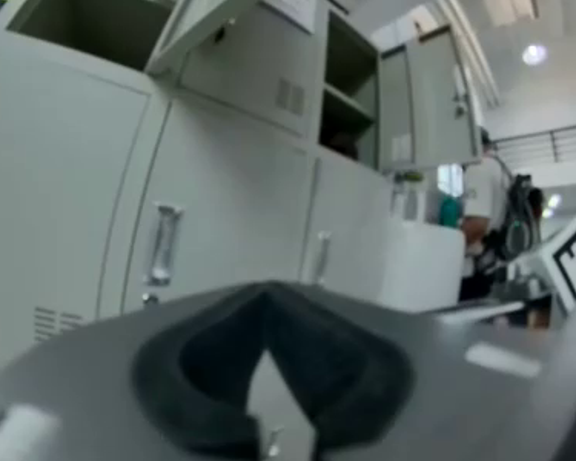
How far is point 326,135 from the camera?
2.002 ft

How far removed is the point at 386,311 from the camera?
81mm

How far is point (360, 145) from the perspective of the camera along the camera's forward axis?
69.7 cm

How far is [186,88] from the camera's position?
264mm

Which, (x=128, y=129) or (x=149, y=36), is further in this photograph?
(x=149, y=36)

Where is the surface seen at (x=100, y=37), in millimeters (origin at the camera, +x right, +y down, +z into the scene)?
(-477, -462, 335)

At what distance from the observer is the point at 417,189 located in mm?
698

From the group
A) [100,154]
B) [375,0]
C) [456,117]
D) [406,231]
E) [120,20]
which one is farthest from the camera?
[375,0]

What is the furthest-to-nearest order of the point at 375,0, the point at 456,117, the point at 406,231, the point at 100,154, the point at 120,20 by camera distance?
1. the point at 375,0
2. the point at 406,231
3. the point at 456,117
4. the point at 120,20
5. the point at 100,154

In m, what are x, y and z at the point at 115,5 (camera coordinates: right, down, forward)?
(-0.352, -0.440, 0.246)

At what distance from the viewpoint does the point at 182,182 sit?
0.281 metres

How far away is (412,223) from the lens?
0.629m

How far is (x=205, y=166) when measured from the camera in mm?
298

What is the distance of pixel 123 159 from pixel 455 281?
109.9 centimetres

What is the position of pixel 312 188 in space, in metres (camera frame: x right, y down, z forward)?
(0.046, -0.077, 0.423)

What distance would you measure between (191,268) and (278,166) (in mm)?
209

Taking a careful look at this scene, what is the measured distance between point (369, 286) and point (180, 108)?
542 mm

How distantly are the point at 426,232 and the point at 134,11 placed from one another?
0.948 m

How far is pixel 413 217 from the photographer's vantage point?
663mm

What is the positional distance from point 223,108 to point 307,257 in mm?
293

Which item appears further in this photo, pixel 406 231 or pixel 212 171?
pixel 406 231

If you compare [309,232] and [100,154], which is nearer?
[100,154]

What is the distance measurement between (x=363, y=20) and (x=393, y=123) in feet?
4.099
